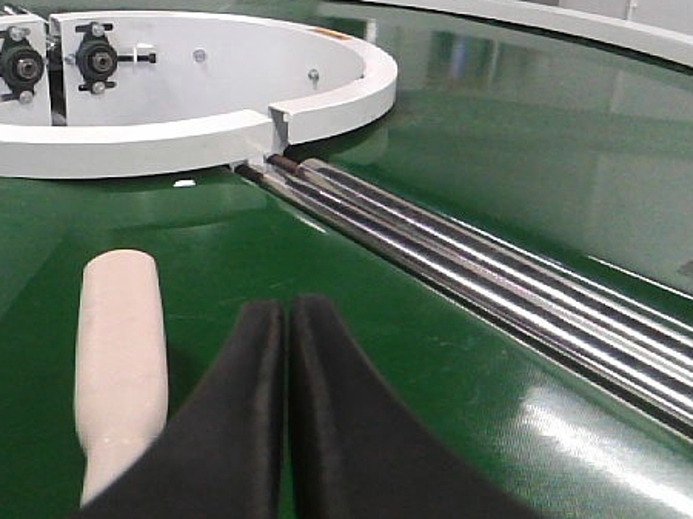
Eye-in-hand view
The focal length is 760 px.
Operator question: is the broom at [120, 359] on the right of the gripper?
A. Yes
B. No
B. No
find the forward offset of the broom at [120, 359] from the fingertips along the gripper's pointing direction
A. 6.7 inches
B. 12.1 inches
A. 6.7 inches
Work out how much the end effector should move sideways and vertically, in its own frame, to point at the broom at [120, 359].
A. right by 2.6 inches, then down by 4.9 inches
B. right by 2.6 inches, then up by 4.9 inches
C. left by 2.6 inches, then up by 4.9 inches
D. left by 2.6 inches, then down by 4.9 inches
D. left by 2.6 inches, then down by 4.9 inches
